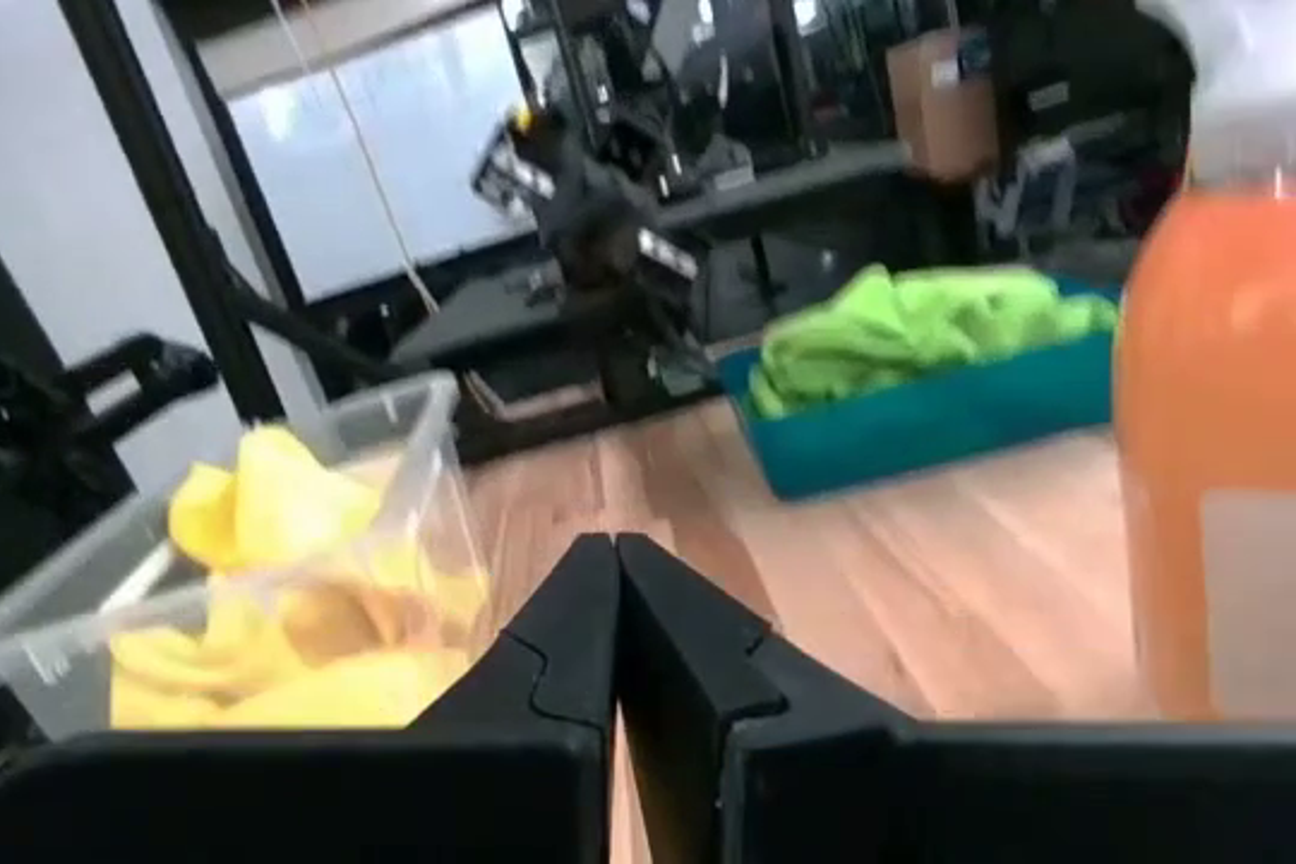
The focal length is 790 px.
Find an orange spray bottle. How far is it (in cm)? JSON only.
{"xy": [1208, 399], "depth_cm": 20.7}
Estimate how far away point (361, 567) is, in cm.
27.7
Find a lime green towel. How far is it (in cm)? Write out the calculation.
Pixel: (908, 325)
Edge pixels: (761, 358), (1053, 283)
Size in pixels = sqrt((1053 - 761)^2 + (358 - 283)^2) = 301 px
Real size ≈ 20.6 cm
Depth = focal length * real size / size in pixels = 790 * 20.6 / 301 = 54.1 cm
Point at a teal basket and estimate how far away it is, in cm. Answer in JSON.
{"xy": [978, 409], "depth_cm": 49.4}
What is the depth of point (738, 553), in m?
0.491
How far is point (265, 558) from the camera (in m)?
0.377
